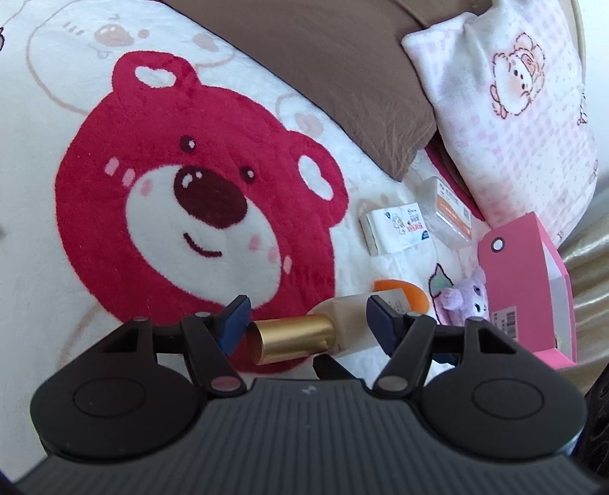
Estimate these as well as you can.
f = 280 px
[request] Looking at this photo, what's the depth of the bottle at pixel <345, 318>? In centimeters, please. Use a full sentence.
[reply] Along the camera's viewing axis, the bottle at pixel <345, 318> is 14.8 centimeters out.
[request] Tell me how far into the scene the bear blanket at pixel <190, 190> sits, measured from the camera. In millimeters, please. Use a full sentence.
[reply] From where the picture was taken, the bear blanket at pixel <190, 190> is about 178 millimeters away.
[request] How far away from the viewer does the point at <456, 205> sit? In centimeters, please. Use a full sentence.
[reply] Measured from the camera, the point at <456, 205> is 32.6 centimeters away.
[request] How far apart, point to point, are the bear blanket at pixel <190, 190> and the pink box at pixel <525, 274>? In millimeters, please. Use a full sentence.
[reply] A string stretched from the bear blanket at pixel <190, 190> to the pink box at pixel <525, 274> would measure 401 millimeters.
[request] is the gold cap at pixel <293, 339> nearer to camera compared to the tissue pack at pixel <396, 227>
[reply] yes
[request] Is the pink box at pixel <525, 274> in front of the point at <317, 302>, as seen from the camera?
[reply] no
